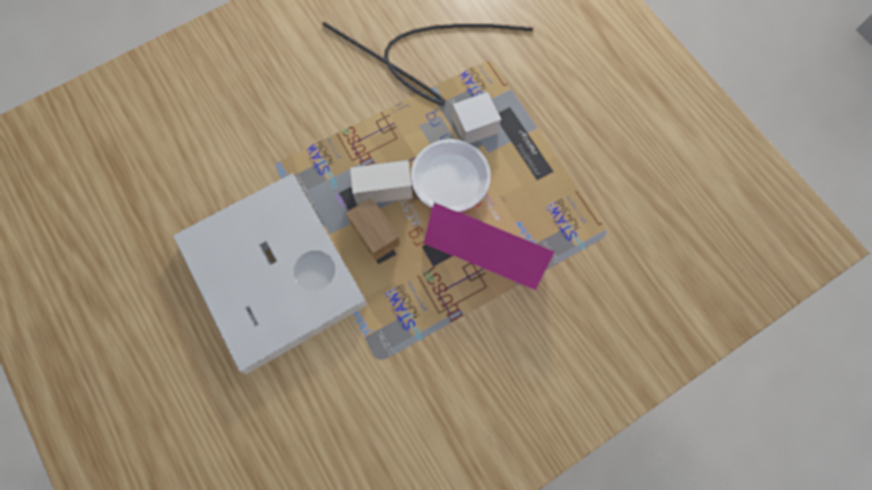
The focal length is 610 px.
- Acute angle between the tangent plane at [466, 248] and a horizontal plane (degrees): 64 degrees
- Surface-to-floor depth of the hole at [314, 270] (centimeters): 1.2cm
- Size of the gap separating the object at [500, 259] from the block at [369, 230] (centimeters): 2.8cm
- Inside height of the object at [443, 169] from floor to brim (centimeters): 1.6cm
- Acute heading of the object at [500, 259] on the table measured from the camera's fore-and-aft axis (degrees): 67 degrees
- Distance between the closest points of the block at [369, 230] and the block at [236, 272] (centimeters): 3.1cm
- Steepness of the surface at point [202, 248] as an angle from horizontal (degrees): 0 degrees
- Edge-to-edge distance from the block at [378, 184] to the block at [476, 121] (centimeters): 8.2cm
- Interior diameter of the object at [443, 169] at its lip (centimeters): 9.1cm
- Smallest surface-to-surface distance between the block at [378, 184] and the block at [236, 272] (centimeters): 5.0cm
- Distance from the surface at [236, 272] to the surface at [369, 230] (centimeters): 16.2cm
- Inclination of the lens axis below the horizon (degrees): 72 degrees
